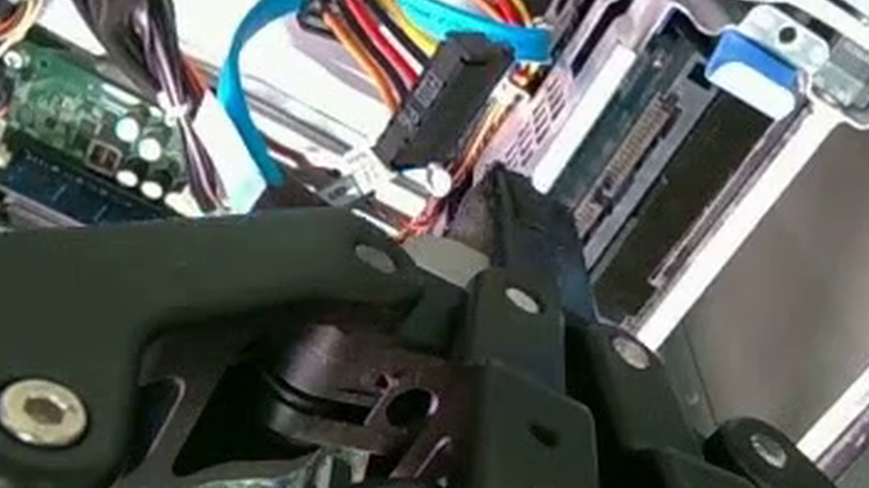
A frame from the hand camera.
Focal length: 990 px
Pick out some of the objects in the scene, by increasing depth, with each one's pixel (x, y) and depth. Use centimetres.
1. black cable connector: [436, 123]; 15.6 cm
2. green circuit board: [51, 98]; 33.7 cm

